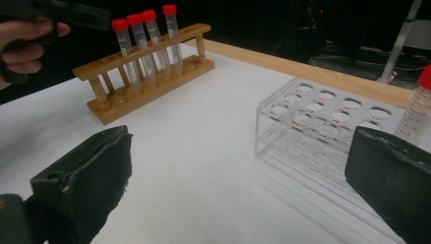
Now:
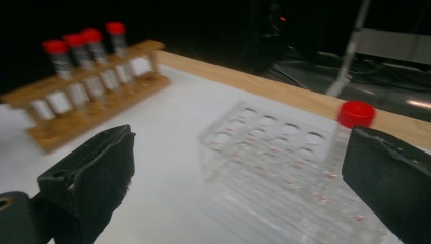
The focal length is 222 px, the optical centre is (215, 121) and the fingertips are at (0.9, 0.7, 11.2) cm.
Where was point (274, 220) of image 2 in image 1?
[330, 194]
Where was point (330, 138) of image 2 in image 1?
[398, 111]
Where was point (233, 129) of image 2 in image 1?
[290, 102]
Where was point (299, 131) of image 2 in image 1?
[361, 106]
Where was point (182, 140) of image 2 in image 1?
[230, 117]
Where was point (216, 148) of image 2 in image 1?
[274, 117]
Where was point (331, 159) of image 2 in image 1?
[402, 130]
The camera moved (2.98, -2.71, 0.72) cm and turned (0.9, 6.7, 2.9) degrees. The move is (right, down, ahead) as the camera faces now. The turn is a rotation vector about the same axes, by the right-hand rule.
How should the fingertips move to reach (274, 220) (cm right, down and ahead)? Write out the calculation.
Same point in image 1: (330, 194)
Lens distortion: small
With the camera's turn undone = (330, 194) rotated by (-0.9, -6.7, -2.9) degrees = (303, 189)
Disparity in y = 189 - 220 = -31 px
Pixels from centre = 189 - 121 = 68 px
Depth = (focal length * move down - pixels from centre * move ahead) / disparity = (222 * (-2.71) - 68 * 0.72) / (-31) = (-601.62 - 48.96) / (-31) = -650.58 / (-31) = 21.0 cm
Right of the camera = (x - centre x) * depth / focal length = (274 - 215) * 21.0 / 222 = 5.6 cm
Down from the camera = (y - centre y) * depth / focal length = (220 - 121) * 21.0 / 222 = 9.4 cm
Offset = (right, down, depth) - fingertips = (5.6, 9.4, 21.0) - (0.9, 0.7, 11.2) = (4.7, 8.7, 9.8) cm
Between the fingers? no
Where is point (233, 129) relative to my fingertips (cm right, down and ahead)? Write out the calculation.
Same point in image 1: (290, 102)
Lens distortion: small
With the camera's turn undone = (290, 102) rotated by (-0.9, -6.7, -2.9) degrees = (261, 103)
Disparity in x = 261 - 233 = 28 px
Pixels from centre = 261 - 215 = 46 px
Depth = (focal length * move right - pixels from centre * move ahead) / disparity = (222 * 2.98 - 46 * 0.72) / 28 = (661.56 - 33.12) / 28 = 628.44 / 28 = 22.4 cm
Right of the camera = (x - centre x) * depth / focal length = (233 - 215) * 22.4 / 222 = 1.8 cm
Down from the camera = (y - centre y) * depth / focal length = (129 - 121) * 22.4 / 222 = 0.8 cm
Offset = (right, down, depth) - fingertips = (1.8, 0.8, 22.4) - (0.9, 0.7, 11.2) = (0.9, 0.1, 11.2) cm
Between the fingers? no
